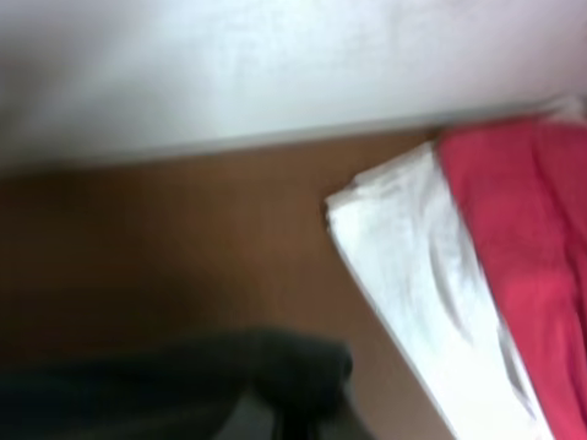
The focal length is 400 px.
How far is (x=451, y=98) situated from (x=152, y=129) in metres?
0.341

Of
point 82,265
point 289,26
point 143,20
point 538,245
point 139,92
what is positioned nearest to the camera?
point 143,20

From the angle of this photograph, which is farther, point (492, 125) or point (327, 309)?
point (492, 125)

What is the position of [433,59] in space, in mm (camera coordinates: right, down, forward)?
(137, -157, 386)

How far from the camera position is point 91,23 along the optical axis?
11.77 inches

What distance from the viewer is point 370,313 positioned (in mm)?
427

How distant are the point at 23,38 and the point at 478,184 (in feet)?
1.497

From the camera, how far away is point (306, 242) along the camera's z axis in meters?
0.454

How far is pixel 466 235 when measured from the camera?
1.447 feet

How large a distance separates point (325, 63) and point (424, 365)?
31.5 cm

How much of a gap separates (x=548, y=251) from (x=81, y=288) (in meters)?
0.516

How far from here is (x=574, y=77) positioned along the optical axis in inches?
17.42

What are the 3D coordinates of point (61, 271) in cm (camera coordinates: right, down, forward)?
(-26.8, 5.9, 45.7)

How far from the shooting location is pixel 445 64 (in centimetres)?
39.4

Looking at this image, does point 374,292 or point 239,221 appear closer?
point 374,292

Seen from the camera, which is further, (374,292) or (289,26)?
(374,292)

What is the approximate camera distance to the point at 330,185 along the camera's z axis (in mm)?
474

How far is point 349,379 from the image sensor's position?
1.340 ft

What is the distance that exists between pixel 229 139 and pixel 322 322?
0.241 meters

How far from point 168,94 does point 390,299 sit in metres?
0.310

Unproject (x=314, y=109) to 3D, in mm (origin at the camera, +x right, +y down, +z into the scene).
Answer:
(23, -123, 443)

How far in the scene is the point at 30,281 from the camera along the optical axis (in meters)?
0.455

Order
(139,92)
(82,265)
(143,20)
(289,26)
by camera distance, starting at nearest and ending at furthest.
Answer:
1. (143,20)
2. (289,26)
3. (139,92)
4. (82,265)
